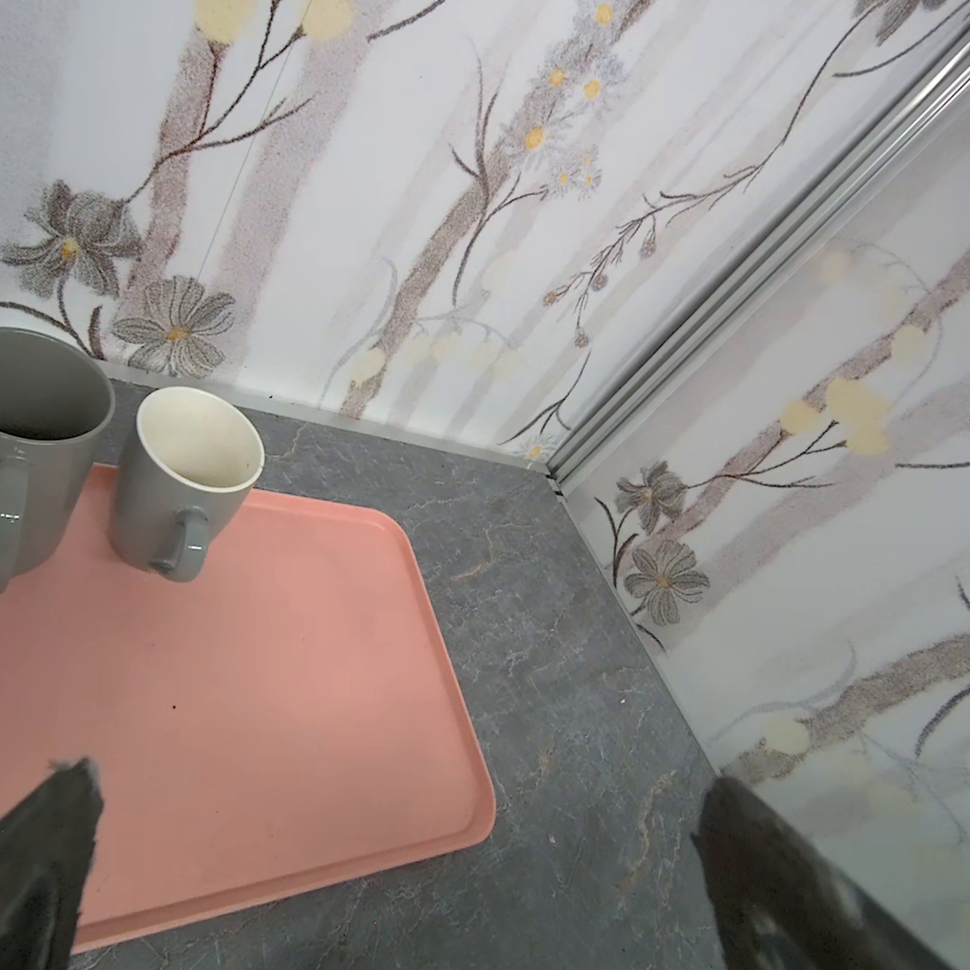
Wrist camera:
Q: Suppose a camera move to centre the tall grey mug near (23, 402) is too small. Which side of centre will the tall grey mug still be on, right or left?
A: Left.
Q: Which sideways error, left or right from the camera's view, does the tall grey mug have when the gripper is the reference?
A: Left.
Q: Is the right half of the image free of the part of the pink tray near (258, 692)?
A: Yes.
